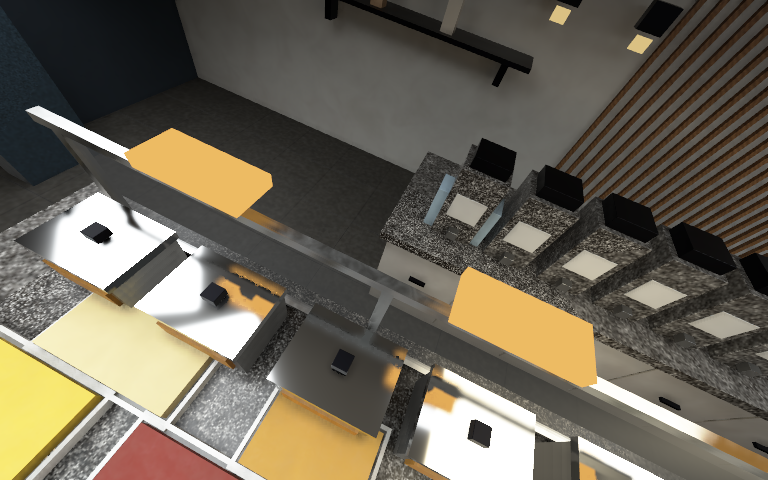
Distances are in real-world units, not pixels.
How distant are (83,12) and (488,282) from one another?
424.1cm

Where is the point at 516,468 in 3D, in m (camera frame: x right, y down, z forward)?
(0.429, 0.739, 0.908)

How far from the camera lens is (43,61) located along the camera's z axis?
2.522 meters

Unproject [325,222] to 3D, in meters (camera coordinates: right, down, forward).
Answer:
(-0.594, -0.178, 2.849)

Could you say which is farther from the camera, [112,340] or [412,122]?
[412,122]

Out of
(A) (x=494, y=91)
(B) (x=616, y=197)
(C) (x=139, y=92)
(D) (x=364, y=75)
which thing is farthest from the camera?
(C) (x=139, y=92)

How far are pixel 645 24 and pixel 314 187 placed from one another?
288.5 centimetres

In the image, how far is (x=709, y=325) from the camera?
148.9 cm

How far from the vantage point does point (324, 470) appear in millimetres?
960

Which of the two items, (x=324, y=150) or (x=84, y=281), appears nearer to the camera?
(x=84, y=281)

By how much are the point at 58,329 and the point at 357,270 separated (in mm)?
1173

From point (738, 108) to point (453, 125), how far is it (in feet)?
6.942

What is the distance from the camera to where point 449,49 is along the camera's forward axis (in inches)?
99.96

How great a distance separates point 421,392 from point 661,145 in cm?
292.3

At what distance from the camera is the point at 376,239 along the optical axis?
285.1 centimetres

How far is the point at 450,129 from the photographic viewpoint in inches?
119.80

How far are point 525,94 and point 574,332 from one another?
99.55 inches

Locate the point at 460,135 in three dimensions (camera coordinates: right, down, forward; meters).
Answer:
(0.830, -1.134, 3.046)

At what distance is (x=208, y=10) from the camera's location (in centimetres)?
318.2

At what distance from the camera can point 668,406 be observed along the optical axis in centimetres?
190.5

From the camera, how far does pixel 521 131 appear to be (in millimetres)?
2779

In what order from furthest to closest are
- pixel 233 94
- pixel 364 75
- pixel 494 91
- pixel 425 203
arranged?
pixel 233 94 → pixel 364 75 → pixel 494 91 → pixel 425 203

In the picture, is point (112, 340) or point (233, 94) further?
point (233, 94)
